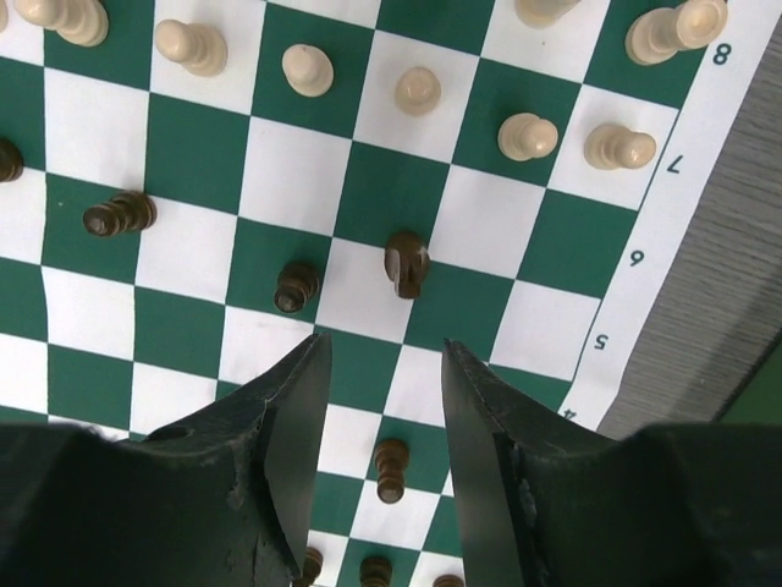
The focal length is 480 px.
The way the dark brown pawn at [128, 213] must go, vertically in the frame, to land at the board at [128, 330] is down.
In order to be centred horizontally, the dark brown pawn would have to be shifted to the right.
